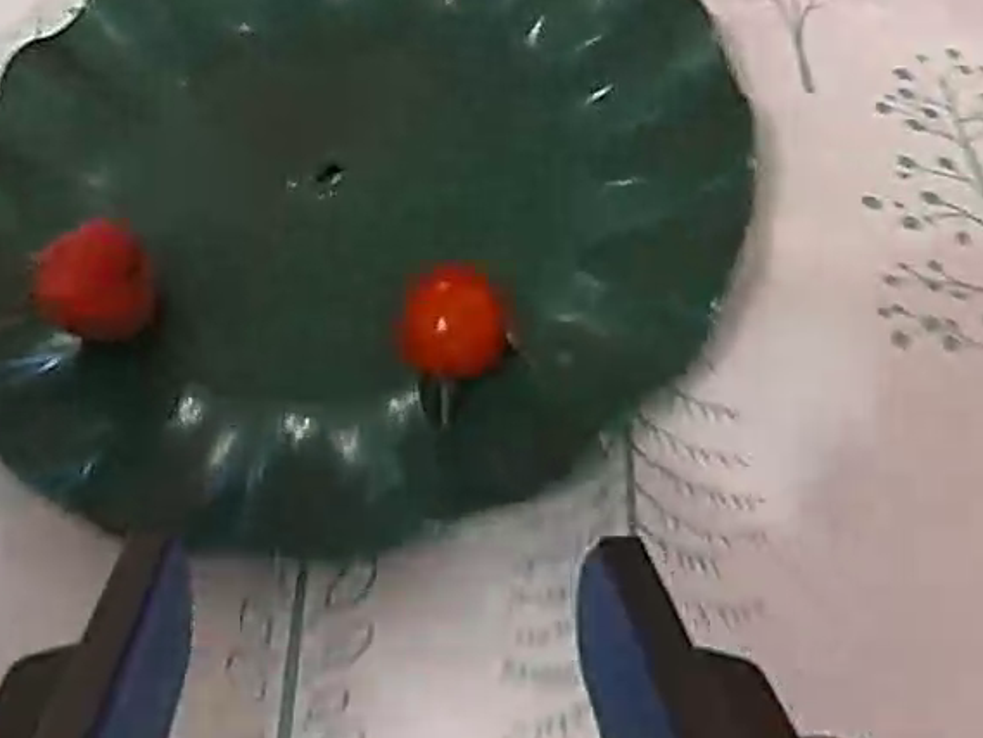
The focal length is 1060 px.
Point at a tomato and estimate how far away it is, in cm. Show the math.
Pixel: (450, 325)
Edge pixels: (453, 263), (453, 379)
Apparent size = 379 - 263 = 116 px
Actual size ≈ 2.8 cm
Distance = focal length × actual size / apparent size = 1060 × 2.8 / 116 = 25.6 cm
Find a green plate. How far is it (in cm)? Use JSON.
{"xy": [374, 85], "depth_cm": 32.7}
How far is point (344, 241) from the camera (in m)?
0.298
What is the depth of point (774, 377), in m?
0.255
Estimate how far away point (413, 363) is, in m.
0.264
